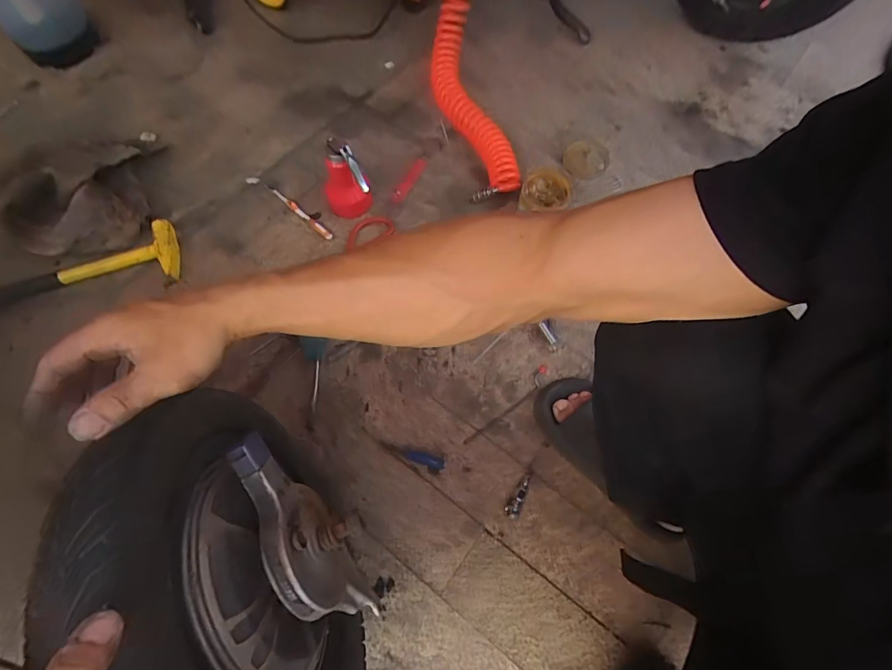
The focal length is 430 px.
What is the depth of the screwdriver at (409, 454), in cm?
62.5
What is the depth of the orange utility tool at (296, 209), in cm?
76.6
